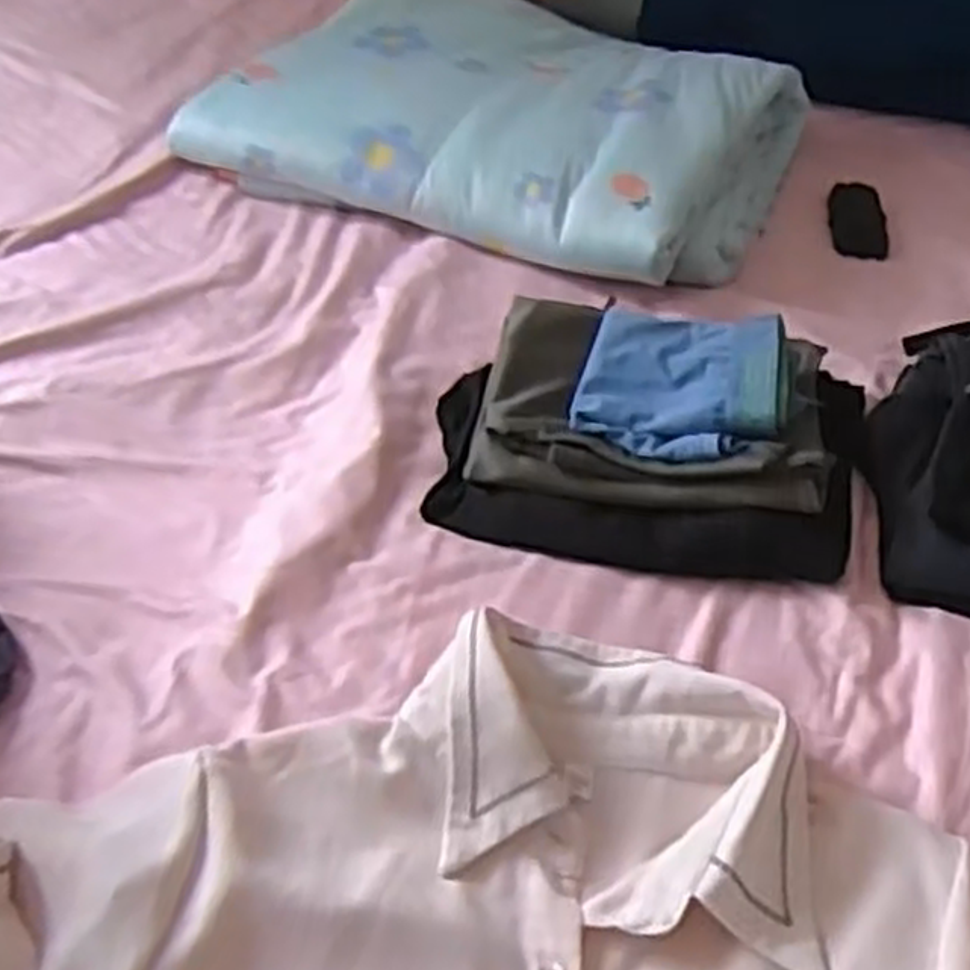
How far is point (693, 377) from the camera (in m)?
0.782
